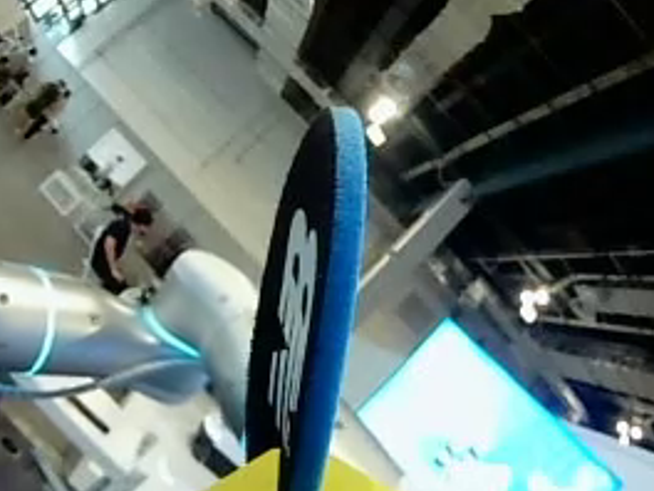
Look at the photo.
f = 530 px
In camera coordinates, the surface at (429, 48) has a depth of 6.2 metres.
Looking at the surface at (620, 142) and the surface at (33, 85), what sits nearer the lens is the surface at (620, 142).
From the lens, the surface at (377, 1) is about 6.4 metres away.
